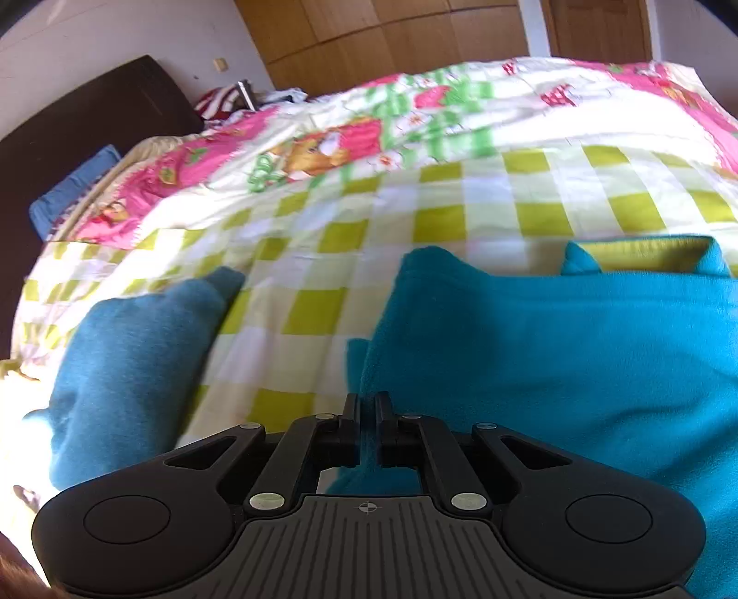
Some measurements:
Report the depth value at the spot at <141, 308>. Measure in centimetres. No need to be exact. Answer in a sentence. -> The range from the camera to the spot at <141, 308> is 31 centimetres.
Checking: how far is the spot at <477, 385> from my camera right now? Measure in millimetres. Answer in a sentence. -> The range from the camera to the spot at <477, 385> is 162 millimetres.
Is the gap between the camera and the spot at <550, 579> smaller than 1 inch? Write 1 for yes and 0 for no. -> 0
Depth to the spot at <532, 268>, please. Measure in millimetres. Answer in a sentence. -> The distance between the lens and the spot at <532, 268> is 274 millimetres.
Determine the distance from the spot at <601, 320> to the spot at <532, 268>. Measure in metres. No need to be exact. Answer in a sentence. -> The Euclidean distance from the spot at <601, 320> to the spot at <532, 268> measures 0.12 metres.
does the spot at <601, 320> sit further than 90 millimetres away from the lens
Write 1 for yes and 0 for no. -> 1
